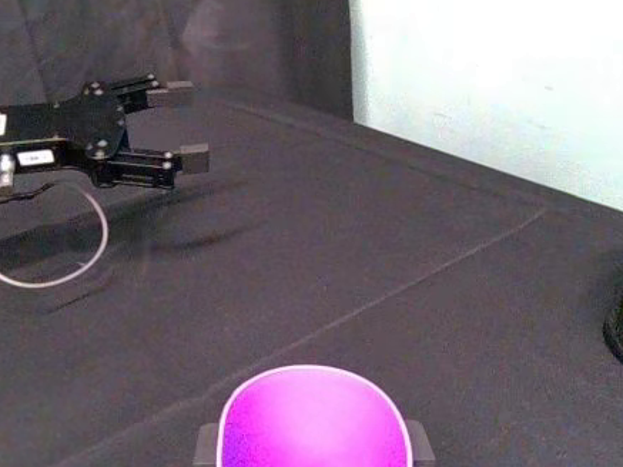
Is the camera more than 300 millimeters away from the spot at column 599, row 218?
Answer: Yes.
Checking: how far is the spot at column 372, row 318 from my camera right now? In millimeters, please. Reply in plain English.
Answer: The camera sees the spot at column 372, row 318 at a depth of 343 millimeters.
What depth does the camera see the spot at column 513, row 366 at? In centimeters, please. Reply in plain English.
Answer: The camera is separated from the spot at column 513, row 366 by 30.0 centimeters.
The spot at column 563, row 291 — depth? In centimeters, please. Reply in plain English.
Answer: From where the picture was taken, the spot at column 563, row 291 is about 35.5 centimeters away.
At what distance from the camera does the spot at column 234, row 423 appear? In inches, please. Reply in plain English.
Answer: Relative to the camera, the spot at column 234, row 423 sits at a depth of 6.1 inches.
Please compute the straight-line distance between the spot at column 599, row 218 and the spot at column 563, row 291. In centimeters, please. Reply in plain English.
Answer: The spot at column 599, row 218 and the spot at column 563, row 291 sit about 10.4 centimeters from each other.
